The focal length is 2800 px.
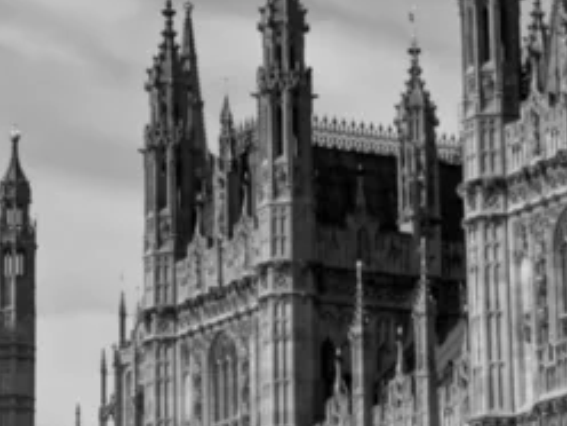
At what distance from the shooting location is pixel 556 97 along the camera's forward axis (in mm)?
68386

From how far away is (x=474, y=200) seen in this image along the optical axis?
230 ft

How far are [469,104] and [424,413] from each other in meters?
8.33

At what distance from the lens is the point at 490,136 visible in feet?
230

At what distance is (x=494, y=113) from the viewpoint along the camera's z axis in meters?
70.2

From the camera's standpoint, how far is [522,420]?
223 ft

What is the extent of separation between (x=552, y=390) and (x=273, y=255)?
575 inches

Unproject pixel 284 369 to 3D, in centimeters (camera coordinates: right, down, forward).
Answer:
(4, 438, 7860)

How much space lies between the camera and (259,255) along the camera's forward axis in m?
80.1

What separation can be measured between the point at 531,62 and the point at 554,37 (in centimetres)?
174

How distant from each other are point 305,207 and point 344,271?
2166mm

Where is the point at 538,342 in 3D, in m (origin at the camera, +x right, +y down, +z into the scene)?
(6.17, 3.13, 67.67)

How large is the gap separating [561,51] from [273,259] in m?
13.7

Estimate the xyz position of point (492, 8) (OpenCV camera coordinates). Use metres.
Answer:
(5.30, -5.19, 70.85)

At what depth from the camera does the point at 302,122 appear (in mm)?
79730

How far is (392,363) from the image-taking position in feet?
257

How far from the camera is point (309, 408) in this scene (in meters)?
78.5

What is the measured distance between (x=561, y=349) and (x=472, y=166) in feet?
19.6
